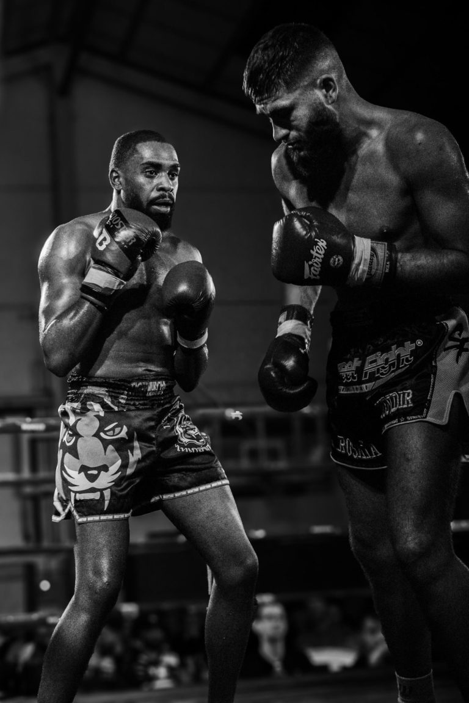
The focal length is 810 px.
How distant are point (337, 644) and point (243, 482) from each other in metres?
1.59

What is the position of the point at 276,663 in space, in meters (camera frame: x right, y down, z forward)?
(0.25, 1.87, 4.88)

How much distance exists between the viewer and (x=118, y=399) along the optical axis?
79.2 inches

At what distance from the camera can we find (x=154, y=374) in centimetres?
205

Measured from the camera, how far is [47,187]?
29.0 ft

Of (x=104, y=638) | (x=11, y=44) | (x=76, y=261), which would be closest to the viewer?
(x=76, y=261)

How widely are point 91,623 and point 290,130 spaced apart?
1.19 metres

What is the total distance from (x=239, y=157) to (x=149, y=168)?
24.2 feet

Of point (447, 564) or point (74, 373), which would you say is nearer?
point (447, 564)

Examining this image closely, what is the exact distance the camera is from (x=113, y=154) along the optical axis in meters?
2.13

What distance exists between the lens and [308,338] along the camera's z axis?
6.45ft

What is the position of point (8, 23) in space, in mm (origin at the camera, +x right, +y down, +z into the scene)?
(-2291, -3333, 8266)

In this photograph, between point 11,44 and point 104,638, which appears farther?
point 11,44

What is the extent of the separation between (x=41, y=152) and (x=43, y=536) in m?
4.07

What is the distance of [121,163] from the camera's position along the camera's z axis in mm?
2098

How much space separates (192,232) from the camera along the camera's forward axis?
8.98 metres

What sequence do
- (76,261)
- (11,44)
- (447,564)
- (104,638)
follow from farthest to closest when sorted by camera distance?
(11,44) > (104,638) > (76,261) > (447,564)

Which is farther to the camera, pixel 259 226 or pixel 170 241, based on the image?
pixel 259 226

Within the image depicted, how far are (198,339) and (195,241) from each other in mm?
6969

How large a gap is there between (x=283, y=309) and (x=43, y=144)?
749cm

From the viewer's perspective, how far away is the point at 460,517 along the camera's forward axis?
5.93 m

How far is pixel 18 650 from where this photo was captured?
372 centimetres

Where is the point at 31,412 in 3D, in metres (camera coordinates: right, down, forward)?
(-2.21, 0.67, 8.86)
